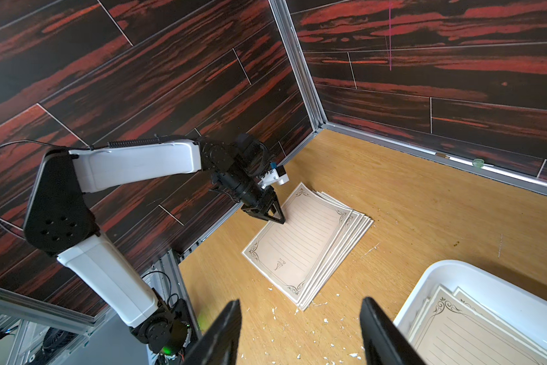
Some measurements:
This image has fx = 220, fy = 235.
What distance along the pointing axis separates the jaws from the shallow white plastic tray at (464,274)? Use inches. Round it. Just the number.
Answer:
8
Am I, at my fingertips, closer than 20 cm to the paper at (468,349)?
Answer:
no
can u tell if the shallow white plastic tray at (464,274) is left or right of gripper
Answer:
right
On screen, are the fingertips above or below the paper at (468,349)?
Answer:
above
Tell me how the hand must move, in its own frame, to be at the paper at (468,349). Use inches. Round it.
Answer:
10 to the right, 11 down and 5 forward
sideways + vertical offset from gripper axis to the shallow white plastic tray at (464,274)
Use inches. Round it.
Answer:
11 to the right and 8 down
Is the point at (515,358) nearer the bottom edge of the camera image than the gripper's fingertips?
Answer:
yes
